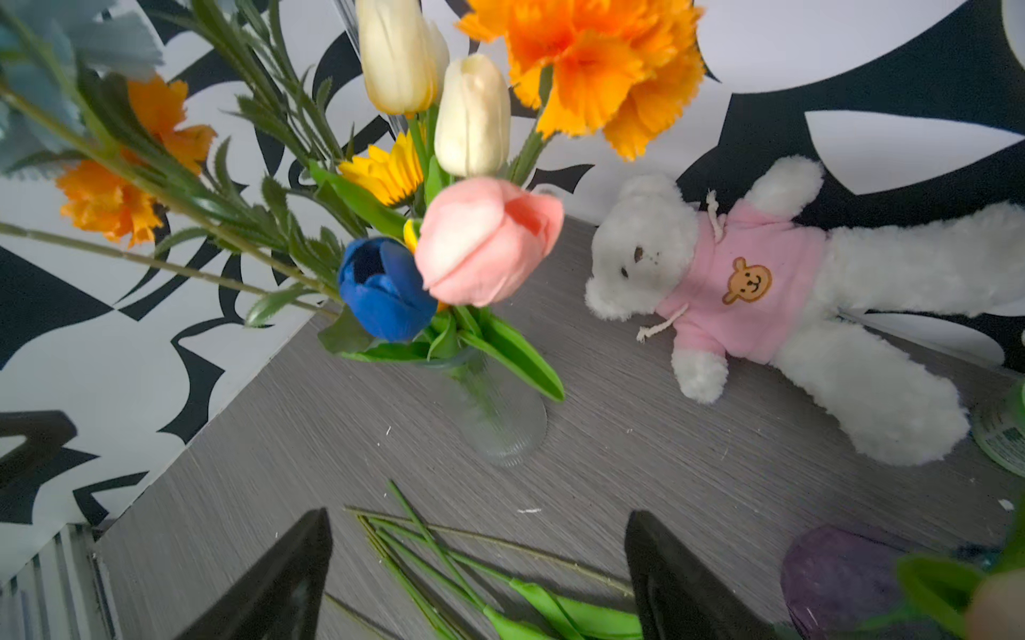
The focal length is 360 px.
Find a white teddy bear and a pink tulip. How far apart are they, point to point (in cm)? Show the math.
White teddy bear: at (750, 288), depth ≈ 31.3 cm
Pink tulip: at (487, 244), depth ≈ 9.2 cm
Offset in the image plane ≈ 22.7 cm
Depth offset = 31.3 - 9.2 = 22.1 cm
Distance = sqrt(offset in the image plane^2 + depth offset^2) = sqrt(22.7^2 + 22.1^2) = 31.7 cm
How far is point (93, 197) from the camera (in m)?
0.135
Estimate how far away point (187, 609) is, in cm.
38.6
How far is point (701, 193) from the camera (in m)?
0.395
